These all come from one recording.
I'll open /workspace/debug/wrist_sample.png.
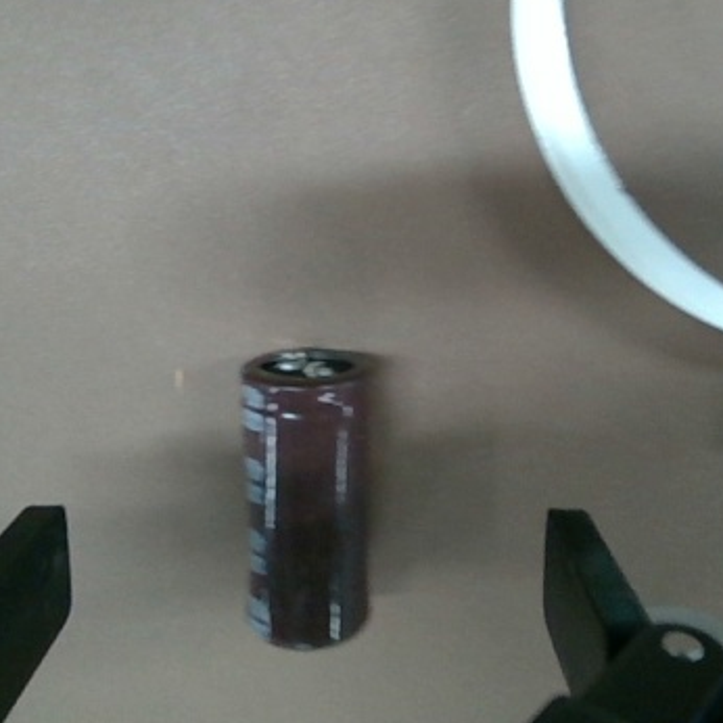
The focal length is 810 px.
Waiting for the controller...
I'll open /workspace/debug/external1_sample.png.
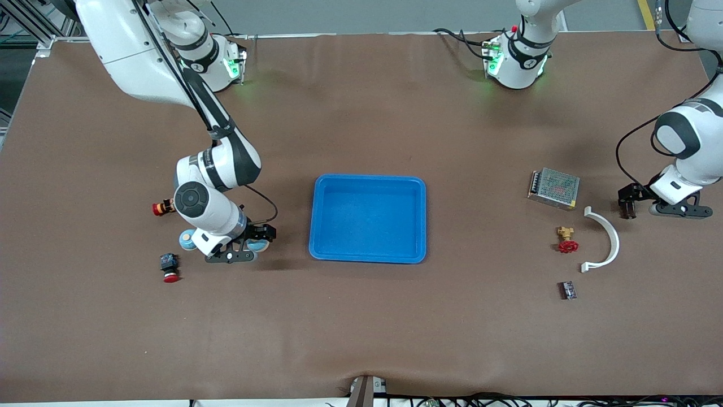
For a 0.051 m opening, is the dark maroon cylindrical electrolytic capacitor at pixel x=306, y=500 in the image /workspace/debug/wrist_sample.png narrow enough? yes
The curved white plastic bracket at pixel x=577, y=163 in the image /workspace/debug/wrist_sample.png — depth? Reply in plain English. 0.165 m.
